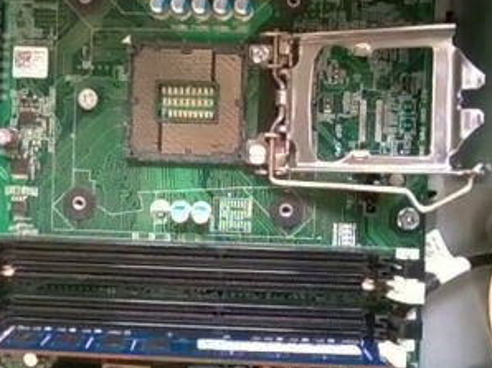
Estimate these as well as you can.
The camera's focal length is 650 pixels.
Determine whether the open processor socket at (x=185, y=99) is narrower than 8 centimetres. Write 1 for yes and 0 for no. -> 1
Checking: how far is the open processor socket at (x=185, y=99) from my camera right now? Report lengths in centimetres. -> Its depth is about 23.6 centimetres.
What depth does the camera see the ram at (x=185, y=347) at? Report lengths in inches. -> Around 8.6 inches.
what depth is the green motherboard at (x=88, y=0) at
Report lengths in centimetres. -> Its depth is about 23.8 centimetres.
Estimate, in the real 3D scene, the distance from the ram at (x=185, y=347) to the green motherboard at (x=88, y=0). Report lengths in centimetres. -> Around 12.8 centimetres.
